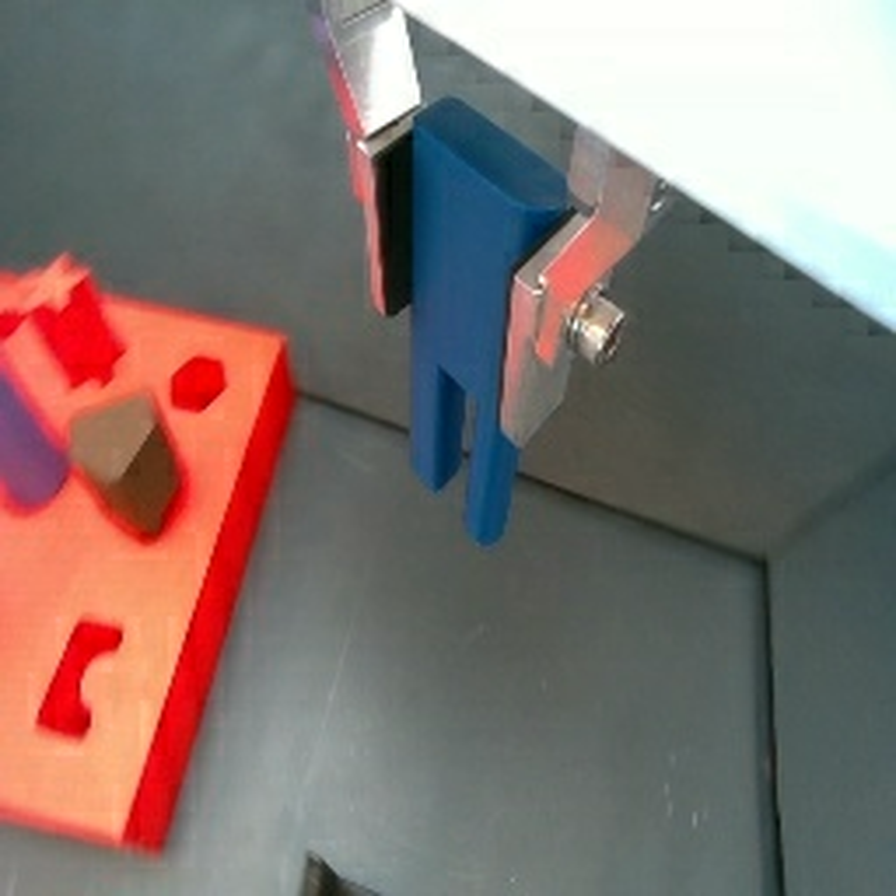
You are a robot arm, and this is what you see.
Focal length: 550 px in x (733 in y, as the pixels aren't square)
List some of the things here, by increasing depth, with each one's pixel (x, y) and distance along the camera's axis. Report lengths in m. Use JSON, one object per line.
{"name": "black plastic part", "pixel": [397, 162], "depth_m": 0.128}
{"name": "brown hexagonal block", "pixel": [120, 446], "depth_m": 0.263}
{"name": "red shape sorter board", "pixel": [148, 621], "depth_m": 0.277}
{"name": "red star block", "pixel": [78, 334], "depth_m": 0.315}

